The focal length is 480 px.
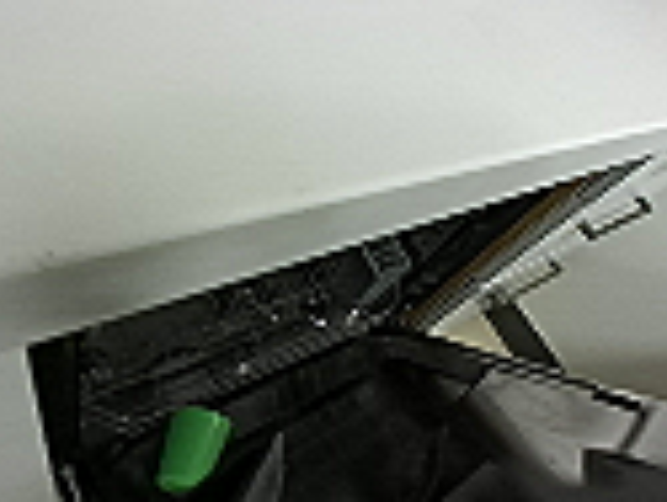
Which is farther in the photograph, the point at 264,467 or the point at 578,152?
the point at 578,152

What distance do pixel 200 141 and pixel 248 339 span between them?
2.527 ft

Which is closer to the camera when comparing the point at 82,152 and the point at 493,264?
the point at 82,152

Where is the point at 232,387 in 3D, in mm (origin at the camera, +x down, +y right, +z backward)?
(219, -162, -783)

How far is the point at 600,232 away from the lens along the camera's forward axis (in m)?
0.790

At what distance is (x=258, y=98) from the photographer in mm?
149

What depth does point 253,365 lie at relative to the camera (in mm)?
827

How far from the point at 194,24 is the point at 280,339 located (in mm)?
761

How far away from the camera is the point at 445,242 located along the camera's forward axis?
81.3cm

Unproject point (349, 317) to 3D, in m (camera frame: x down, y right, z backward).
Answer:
(0.126, 0.031, -0.914)

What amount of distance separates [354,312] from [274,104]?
77.8 cm

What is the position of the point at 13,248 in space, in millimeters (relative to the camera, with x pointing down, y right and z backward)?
(-1, -62, -96)

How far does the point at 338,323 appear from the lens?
0.918 meters

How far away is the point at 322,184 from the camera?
0.140 m

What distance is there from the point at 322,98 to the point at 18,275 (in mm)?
104

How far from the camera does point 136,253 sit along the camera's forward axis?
11.2 cm

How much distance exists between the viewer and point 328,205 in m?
0.143

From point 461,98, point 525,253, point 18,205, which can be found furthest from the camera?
point 525,253

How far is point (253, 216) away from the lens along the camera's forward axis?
0.416ft

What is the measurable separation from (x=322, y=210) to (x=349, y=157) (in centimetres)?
2.1

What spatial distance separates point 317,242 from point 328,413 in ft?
2.252

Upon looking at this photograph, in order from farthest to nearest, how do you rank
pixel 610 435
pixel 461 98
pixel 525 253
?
pixel 525 253
pixel 610 435
pixel 461 98

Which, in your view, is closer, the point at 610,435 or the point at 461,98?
the point at 461,98
